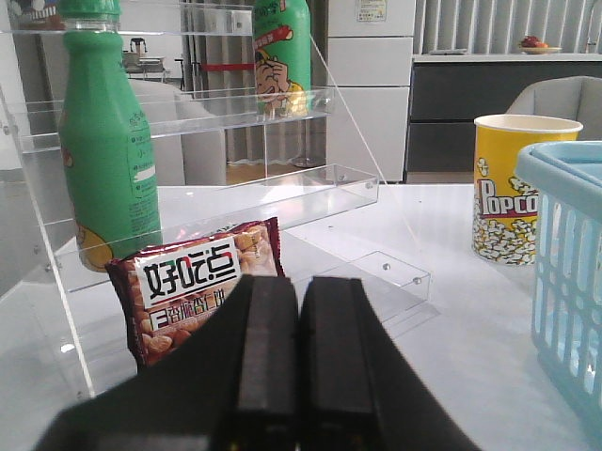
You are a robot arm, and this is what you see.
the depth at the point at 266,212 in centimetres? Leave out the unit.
42.7

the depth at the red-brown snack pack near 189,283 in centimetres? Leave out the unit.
34.8

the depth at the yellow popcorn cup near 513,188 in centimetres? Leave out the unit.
55.2

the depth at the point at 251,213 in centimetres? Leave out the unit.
41.7

